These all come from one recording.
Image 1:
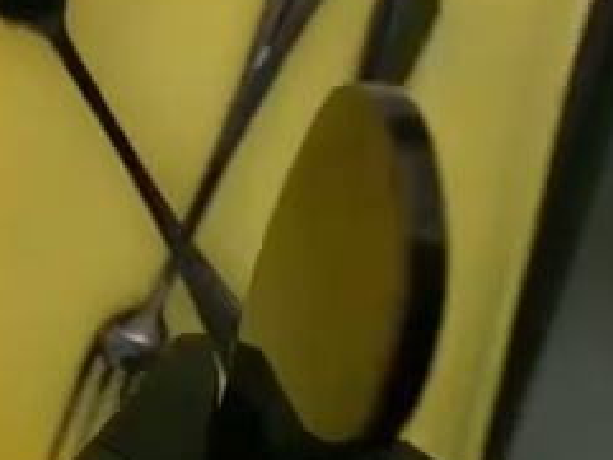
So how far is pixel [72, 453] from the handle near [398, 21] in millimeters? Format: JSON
{"result_mm": 171}

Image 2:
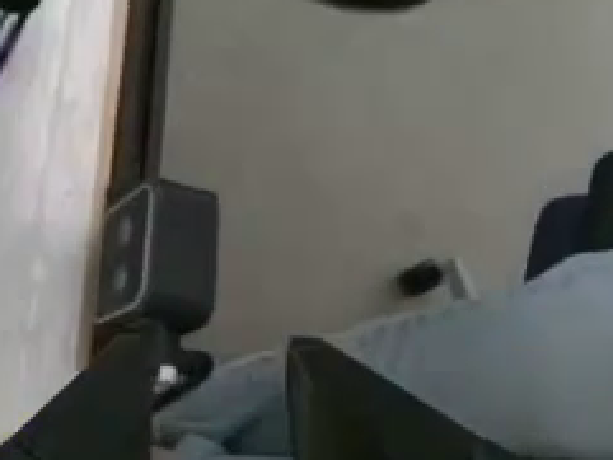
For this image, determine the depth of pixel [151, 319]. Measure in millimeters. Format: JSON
{"result_mm": 257}

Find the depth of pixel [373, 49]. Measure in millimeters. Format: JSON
{"result_mm": 1593}

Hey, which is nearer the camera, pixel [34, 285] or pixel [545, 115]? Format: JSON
{"result": "pixel [34, 285]"}

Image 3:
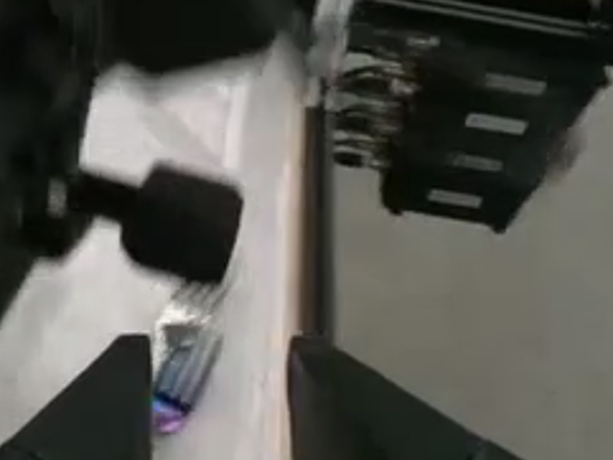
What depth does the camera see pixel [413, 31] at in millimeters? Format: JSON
{"result_mm": 655}

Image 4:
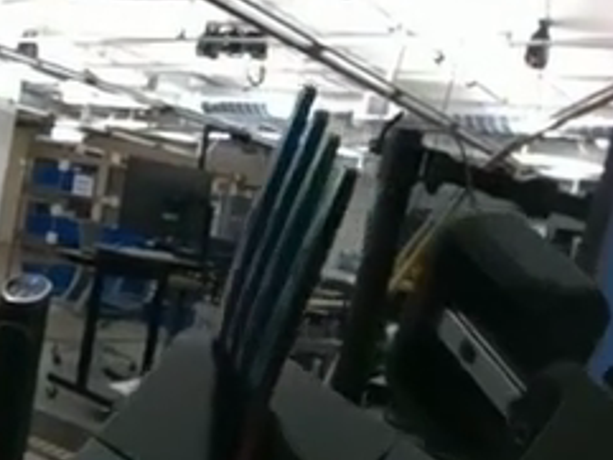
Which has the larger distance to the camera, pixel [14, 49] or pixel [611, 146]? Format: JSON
{"result": "pixel [14, 49]"}

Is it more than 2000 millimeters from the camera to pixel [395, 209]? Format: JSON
{"result": false}

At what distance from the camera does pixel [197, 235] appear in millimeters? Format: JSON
{"result_mm": 4859}

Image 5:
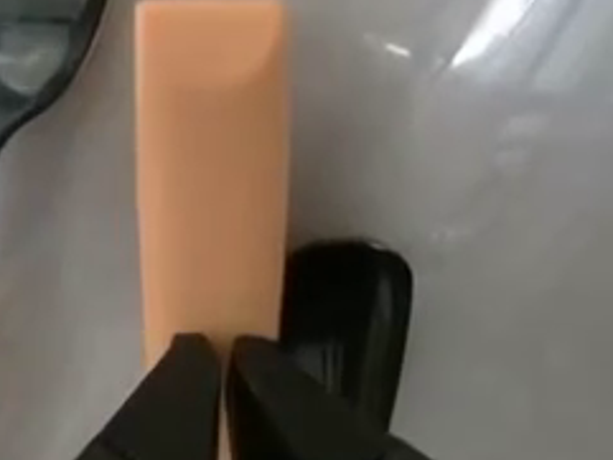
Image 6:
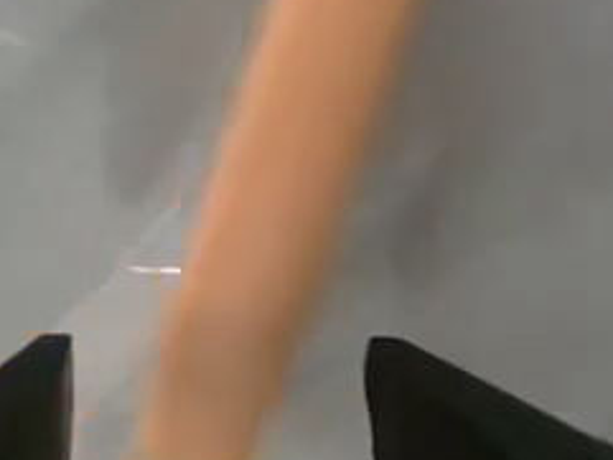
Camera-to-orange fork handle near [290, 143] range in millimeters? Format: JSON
{"result_mm": 110}

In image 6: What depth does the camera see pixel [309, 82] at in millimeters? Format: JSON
{"result_mm": 105}

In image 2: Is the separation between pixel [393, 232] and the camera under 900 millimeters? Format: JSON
{"result": false}

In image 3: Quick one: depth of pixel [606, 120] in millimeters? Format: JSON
{"result_mm": 2127}

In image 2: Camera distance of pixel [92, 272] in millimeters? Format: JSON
{"result_mm": 296}

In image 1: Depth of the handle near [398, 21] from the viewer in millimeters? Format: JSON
{"result_mm": 253}

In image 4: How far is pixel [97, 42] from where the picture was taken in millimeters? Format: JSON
{"result_mm": 5559}

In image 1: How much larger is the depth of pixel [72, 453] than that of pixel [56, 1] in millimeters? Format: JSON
{"result_mm": 37}

